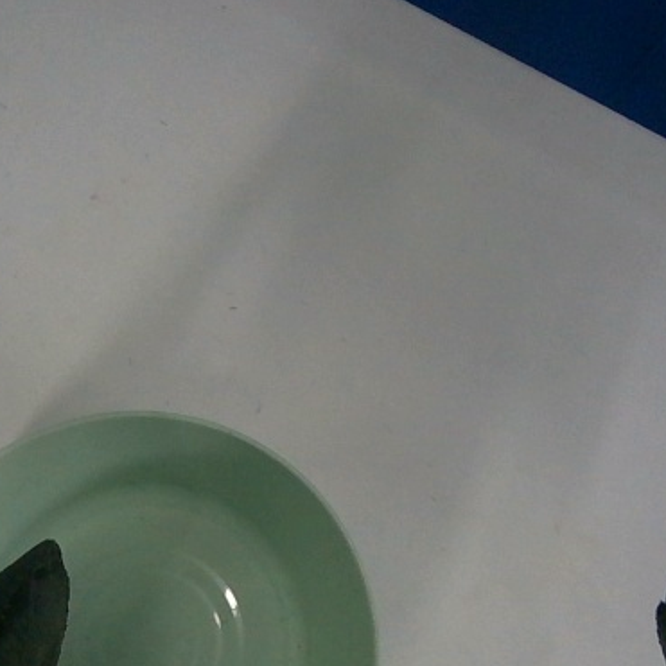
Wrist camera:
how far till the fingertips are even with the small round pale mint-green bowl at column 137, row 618 7.4 centimetres
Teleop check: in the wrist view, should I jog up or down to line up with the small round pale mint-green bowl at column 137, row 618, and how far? 8.9 centimetres down
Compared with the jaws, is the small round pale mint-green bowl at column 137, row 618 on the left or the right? left
